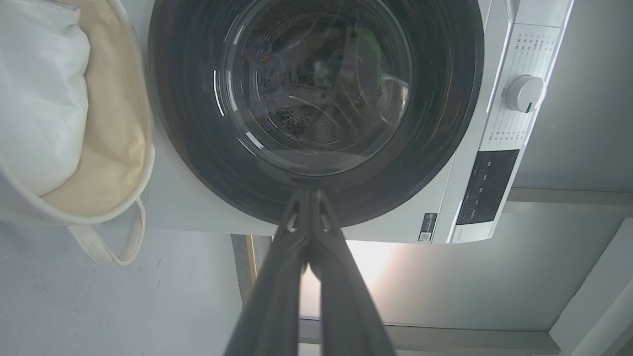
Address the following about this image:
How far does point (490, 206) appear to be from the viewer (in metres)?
0.45

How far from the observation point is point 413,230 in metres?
0.50

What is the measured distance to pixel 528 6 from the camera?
0.30m

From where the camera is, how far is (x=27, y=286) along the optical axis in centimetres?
41.6

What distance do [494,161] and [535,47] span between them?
0.16m

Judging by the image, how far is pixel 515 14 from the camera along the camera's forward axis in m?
0.30

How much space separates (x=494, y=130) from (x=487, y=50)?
114mm

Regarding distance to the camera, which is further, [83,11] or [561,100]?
[561,100]

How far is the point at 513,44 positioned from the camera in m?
0.32

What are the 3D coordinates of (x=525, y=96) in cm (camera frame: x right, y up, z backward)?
(27.4, 10.6, -34.5)

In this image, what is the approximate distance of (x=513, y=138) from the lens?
0.39 metres

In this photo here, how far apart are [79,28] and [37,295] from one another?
17.41 inches

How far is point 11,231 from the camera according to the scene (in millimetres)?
371

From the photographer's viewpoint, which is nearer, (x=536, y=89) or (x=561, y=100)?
(x=536, y=89)

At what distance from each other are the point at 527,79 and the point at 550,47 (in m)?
0.04

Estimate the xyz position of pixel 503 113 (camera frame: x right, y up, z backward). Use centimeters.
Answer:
(26.0, 9.0, -36.9)
